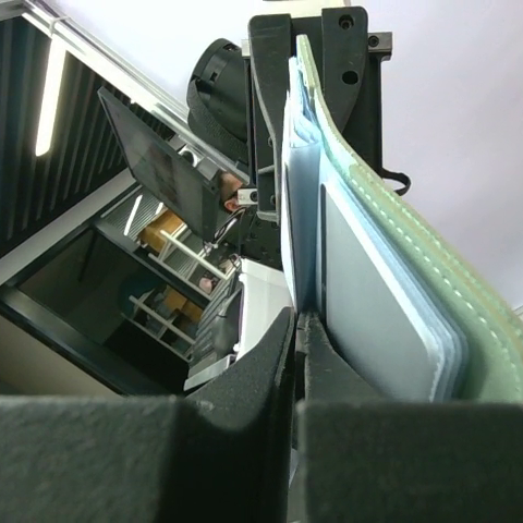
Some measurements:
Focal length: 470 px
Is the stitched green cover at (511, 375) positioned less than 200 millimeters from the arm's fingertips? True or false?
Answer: true
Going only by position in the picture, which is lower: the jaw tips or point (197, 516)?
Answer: point (197, 516)
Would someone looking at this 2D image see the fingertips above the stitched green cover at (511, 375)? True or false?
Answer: true
